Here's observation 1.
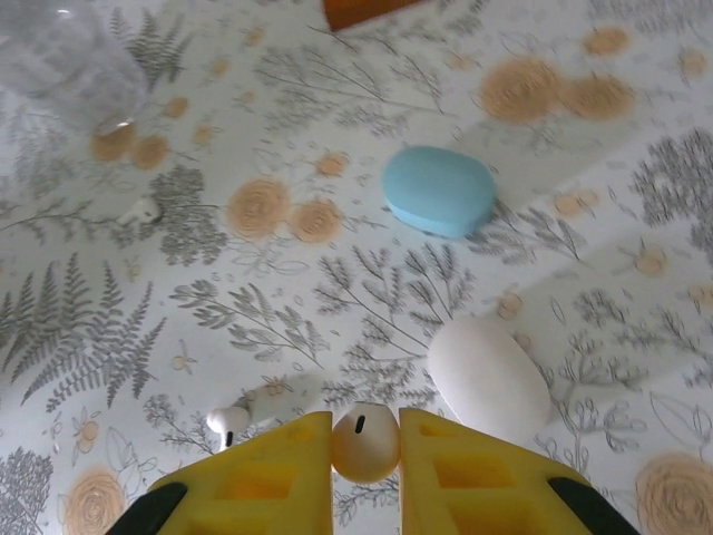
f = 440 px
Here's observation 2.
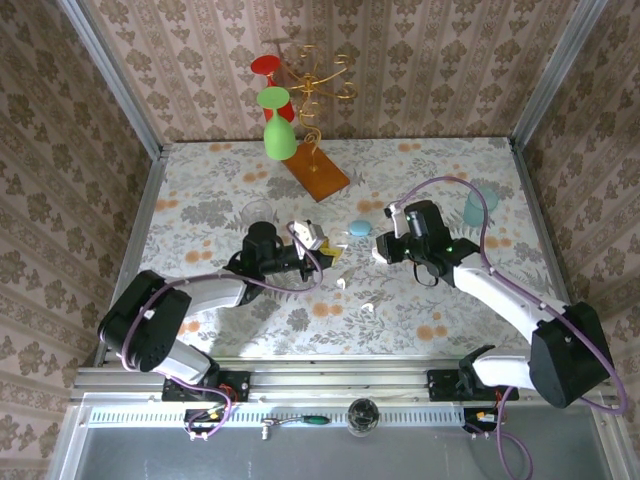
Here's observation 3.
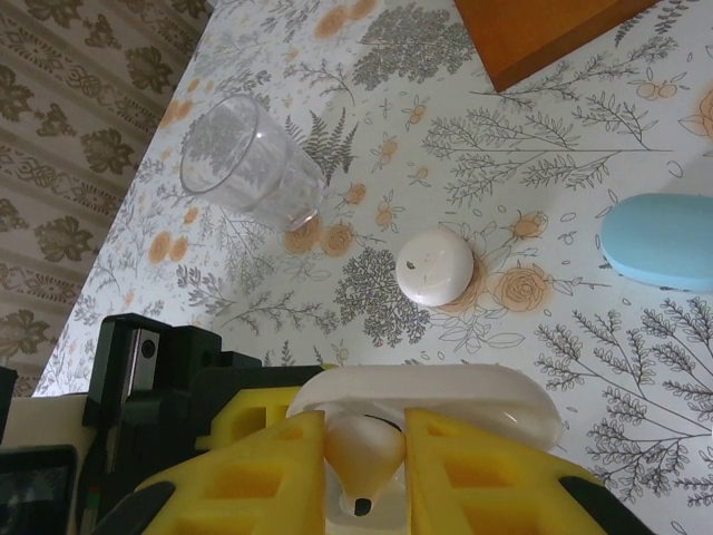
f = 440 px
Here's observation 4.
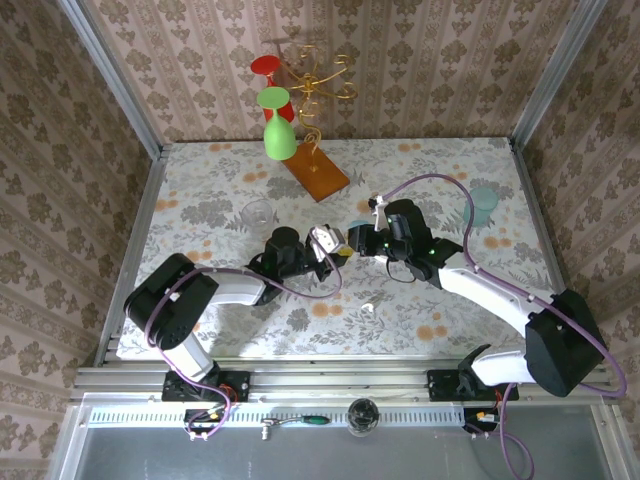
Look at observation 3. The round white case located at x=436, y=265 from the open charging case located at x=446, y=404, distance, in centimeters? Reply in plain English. 17.5 cm
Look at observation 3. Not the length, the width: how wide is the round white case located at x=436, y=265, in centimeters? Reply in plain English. roughly 4.8 cm
